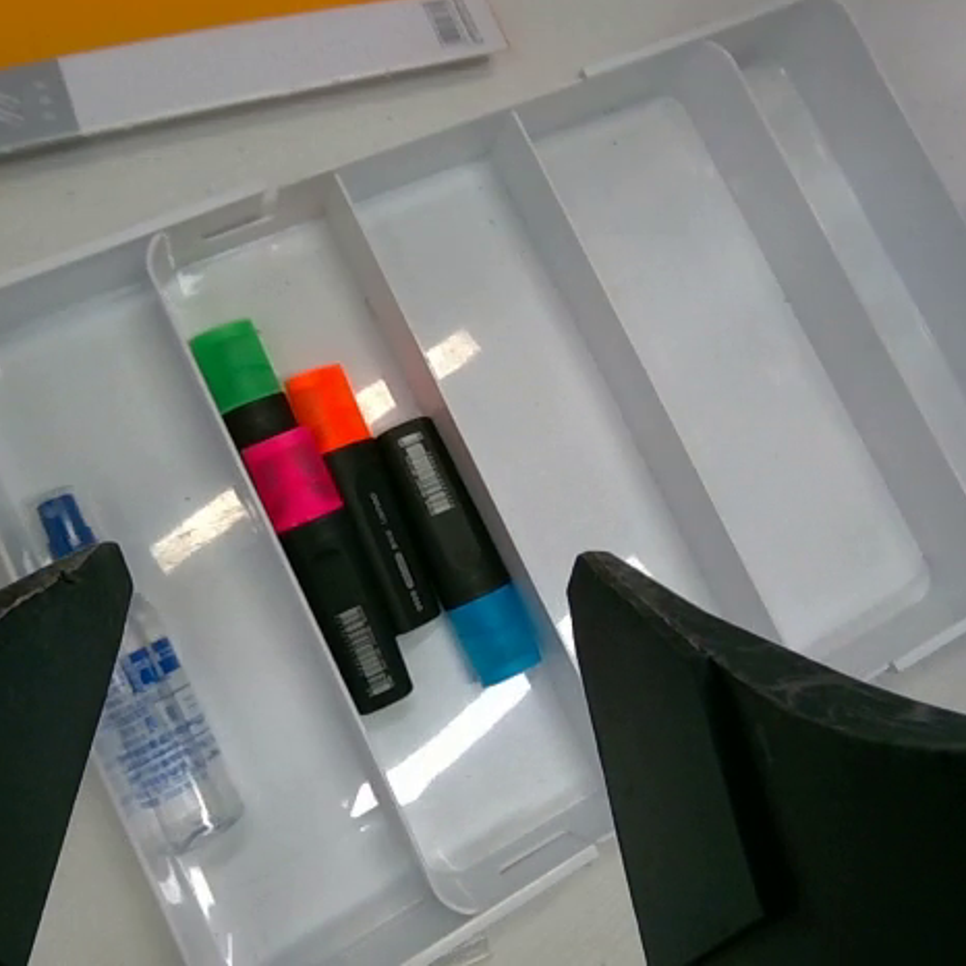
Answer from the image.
Horizontally in the image, is the tray seen at (x=687, y=301) on the left or the right of the blue cap seen at (x=494, y=624)?
[A] right
[B] left
A

The direction from the tray seen at (x=687, y=301) to the blue cap seen at (x=494, y=624) in the image: down or up?
[A] up
[B] down
B

Is the measured width of the blue cap seen at (x=494, y=624) below 6 cm?
[A] Yes
[B] No
A

